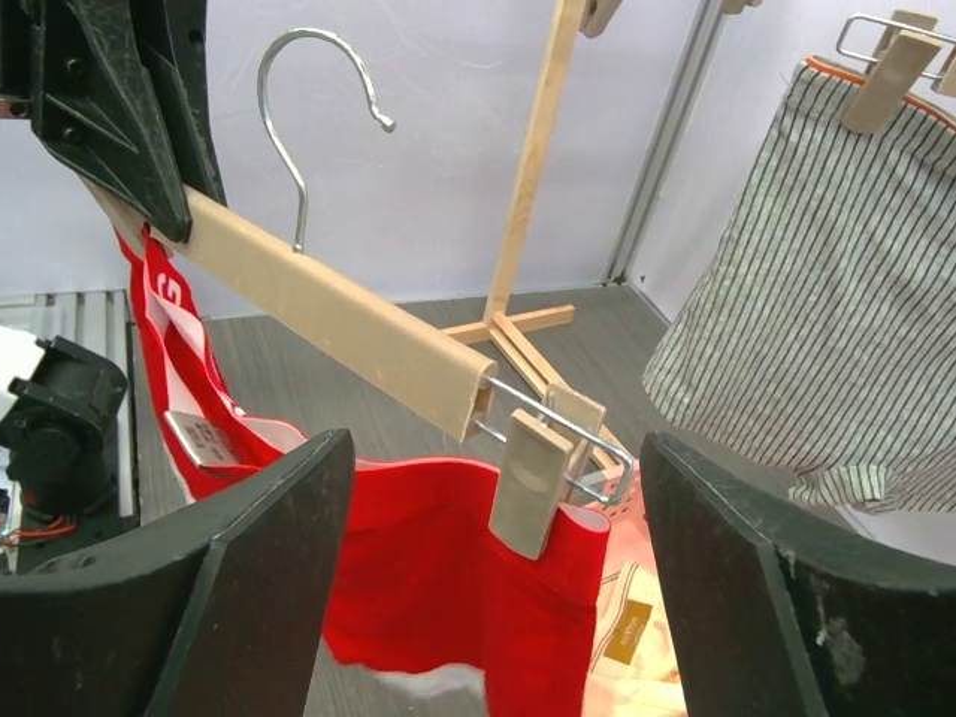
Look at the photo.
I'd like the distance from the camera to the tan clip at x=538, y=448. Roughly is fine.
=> 181 millimetres
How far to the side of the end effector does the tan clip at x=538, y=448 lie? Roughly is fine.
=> right 12 millimetres
